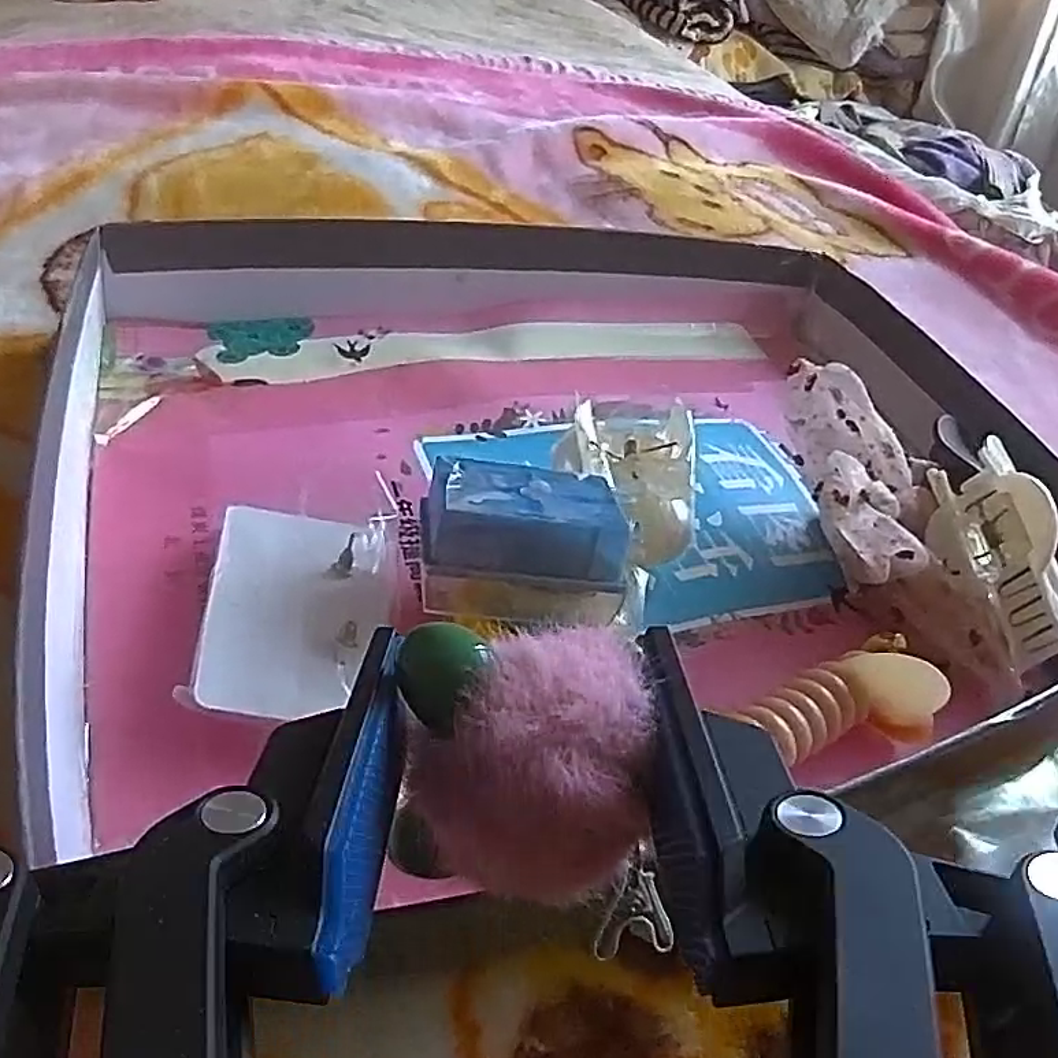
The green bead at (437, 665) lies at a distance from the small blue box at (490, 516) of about 65mm.
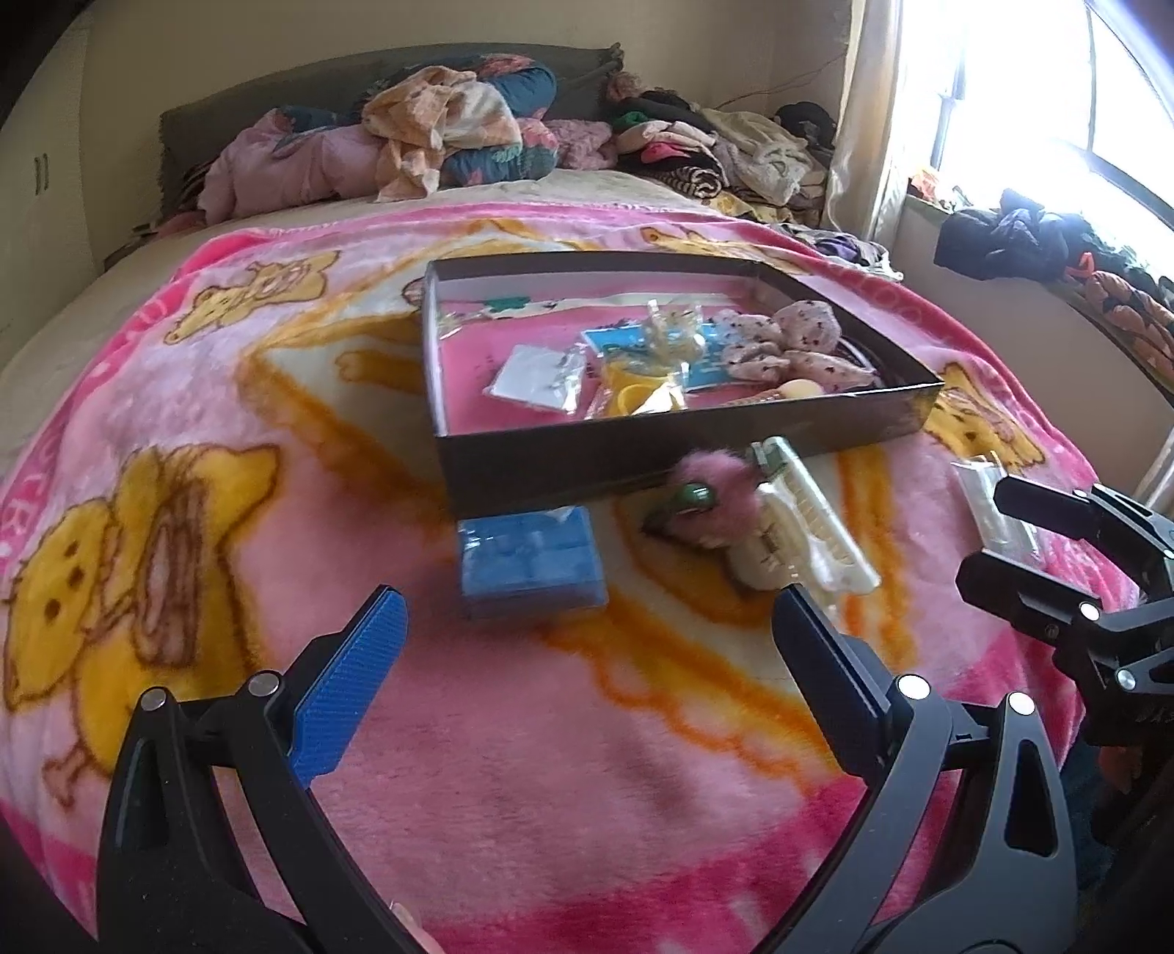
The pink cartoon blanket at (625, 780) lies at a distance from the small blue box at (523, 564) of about 71mm.
